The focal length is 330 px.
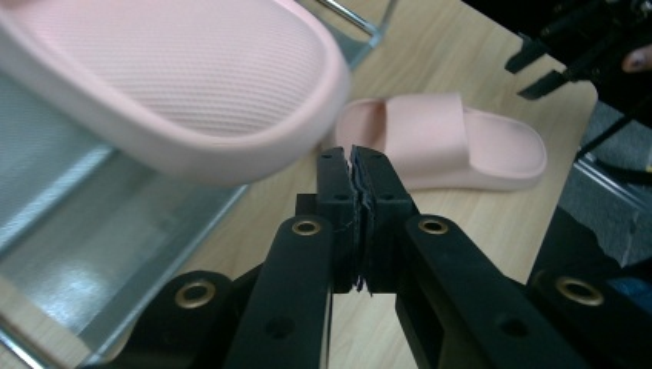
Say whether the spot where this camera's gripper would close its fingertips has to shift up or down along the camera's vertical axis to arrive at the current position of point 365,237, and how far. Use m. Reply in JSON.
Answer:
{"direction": "down", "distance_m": 0.019}

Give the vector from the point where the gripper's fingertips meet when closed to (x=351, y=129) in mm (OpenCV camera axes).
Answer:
(22, -54, 247)

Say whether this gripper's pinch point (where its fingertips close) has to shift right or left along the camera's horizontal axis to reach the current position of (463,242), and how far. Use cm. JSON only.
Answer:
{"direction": "right", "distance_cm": 2.5}

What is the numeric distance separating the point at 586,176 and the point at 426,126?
1.25m

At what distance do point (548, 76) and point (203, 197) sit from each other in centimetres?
35.5

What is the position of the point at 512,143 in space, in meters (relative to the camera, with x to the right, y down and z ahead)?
(0.209, -0.046, 0.371)

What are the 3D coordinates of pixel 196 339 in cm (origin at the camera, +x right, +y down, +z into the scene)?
(-2.0, 2.4, 5.2)

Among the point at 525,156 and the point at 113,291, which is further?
the point at 525,156

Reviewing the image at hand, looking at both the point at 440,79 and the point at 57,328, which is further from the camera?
the point at 440,79

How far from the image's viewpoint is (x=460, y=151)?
307mm

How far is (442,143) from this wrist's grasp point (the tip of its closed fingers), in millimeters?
226

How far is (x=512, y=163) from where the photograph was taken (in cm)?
36.3

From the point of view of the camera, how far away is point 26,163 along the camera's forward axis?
0.30 meters

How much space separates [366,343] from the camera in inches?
11.72

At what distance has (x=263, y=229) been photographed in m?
0.32

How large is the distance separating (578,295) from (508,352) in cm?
2.6

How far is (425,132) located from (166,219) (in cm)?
25.3

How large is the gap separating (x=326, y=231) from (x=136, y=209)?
0.947ft

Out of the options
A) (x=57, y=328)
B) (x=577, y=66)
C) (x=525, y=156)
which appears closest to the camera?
(x=57, y=328)

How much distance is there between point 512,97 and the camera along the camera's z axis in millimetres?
438

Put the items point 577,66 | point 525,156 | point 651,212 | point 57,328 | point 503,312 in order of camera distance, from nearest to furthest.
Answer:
point 503,312 → point 57,328 → point 577,66 → point 525,156 → point 651,212

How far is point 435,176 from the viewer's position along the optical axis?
339 millimetres

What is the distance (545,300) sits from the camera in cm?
5.9

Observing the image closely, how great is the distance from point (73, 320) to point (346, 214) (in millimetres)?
295

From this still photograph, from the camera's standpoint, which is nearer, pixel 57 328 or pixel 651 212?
pixel 57 328

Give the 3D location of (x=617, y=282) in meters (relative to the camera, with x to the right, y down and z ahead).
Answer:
(0.360, 0.120, 0.409)

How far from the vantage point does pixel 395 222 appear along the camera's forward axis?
0.09 m
